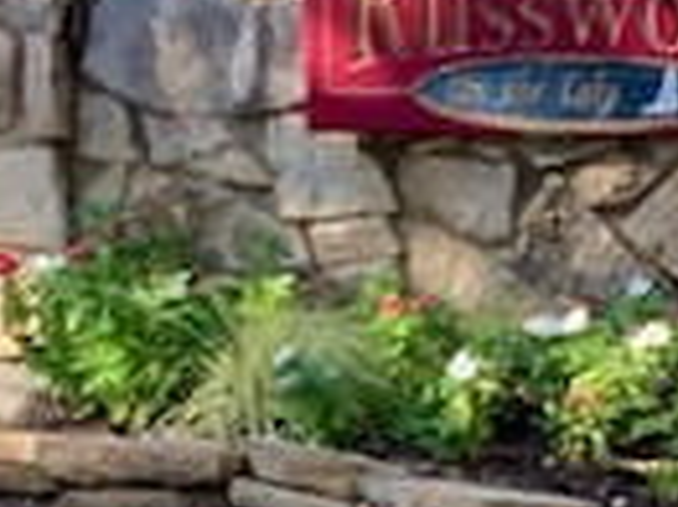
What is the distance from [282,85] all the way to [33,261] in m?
0.69

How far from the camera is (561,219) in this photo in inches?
249

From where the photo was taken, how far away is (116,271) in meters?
6.06

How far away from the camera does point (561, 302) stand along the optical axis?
248 inches

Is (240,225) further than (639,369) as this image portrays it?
Yes

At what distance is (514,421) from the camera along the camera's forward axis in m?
5.70

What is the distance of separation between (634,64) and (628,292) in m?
0.50

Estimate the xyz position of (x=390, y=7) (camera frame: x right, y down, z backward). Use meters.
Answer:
(0.11, -0.54, -6.23)

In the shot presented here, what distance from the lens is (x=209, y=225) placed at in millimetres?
6555

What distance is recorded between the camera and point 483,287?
6.39m

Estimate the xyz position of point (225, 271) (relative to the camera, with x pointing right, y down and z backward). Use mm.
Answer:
(-261, 41, -6500)

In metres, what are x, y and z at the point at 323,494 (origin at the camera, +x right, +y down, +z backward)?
(-0.03, 0.45, -5.35)

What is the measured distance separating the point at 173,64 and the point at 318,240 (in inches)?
20.4

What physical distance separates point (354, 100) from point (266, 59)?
0.26 m

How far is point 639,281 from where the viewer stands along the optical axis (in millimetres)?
6078

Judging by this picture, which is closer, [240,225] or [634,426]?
[634,426]

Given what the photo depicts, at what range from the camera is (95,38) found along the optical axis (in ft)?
21.5

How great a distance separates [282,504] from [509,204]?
4.03 feet

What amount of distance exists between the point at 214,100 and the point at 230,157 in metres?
0.14

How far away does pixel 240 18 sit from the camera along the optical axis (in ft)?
21.1
